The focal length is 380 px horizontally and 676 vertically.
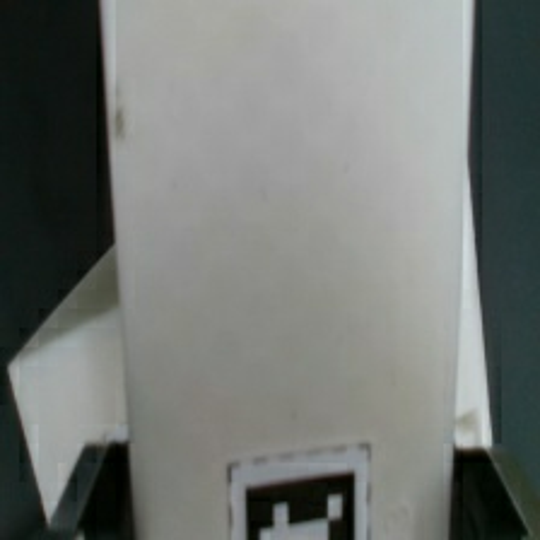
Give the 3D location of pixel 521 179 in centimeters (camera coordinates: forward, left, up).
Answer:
(24.9, -16.1, 3.2)

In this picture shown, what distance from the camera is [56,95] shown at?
211 millimetres

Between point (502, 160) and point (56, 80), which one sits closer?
point (56, 80)

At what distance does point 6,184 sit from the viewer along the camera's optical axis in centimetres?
21.2

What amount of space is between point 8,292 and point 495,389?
307 mm

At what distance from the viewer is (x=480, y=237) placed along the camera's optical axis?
248 millimetres

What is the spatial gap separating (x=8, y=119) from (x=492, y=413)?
1.037 feet

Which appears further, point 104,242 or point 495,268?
point 495,268

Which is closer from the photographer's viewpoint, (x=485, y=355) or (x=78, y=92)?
(x=78, y=92)

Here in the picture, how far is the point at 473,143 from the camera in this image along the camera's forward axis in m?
0.24

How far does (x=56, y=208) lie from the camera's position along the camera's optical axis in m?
0.22

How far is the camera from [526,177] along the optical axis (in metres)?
0.25

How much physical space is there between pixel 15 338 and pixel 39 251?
33 millimetres

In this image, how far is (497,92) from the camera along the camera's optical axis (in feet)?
0.79

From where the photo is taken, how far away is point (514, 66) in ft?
0.79

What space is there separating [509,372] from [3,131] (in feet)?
1.06

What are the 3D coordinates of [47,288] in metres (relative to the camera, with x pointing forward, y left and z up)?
(0.220, 0.130, -0.007)

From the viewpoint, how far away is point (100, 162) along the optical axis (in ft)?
0.71

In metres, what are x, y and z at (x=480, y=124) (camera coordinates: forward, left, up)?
(0.242, -0.131, 0.050)

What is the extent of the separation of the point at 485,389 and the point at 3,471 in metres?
0.30

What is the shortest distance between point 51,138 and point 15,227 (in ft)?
0.12
